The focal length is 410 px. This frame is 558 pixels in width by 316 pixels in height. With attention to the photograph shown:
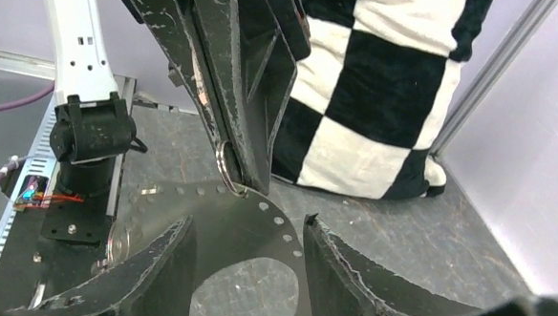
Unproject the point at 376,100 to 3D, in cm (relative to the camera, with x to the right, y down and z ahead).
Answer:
(14.7, -8.6, 63.9)

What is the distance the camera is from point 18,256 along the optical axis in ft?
1.452

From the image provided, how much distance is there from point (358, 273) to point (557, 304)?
0.194ft

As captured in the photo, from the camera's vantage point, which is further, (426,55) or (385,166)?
(385,166)

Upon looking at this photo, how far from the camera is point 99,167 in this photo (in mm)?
515

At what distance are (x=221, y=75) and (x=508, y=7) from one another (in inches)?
34.21

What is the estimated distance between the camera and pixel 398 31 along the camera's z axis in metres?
0.598

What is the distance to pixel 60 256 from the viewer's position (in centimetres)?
46.2

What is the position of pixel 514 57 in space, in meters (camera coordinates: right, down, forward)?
(0.486, -0.207, 0.890)

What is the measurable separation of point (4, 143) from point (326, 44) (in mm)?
490

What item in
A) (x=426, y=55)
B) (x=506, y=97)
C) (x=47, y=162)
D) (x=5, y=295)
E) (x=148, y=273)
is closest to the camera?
(x=148, y=273)

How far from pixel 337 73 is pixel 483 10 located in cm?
23.2

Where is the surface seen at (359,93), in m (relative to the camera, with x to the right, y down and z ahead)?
(0.121, -0.098, 0.639)

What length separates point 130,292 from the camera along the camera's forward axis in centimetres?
7.8

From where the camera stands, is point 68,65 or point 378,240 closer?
point 68,65

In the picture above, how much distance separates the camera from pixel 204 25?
0.161 meters

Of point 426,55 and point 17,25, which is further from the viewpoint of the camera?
point 17,25

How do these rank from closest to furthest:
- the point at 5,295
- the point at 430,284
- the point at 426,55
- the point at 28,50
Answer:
the point at 5,295
the point at 426,55
the point at 430,284
the point at 28,50

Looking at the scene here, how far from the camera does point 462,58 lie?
653 mm

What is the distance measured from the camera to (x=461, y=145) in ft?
3.224

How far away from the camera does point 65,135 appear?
446 mm

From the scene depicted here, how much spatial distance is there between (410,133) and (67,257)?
52.4cm

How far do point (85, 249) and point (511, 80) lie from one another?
86.7cm
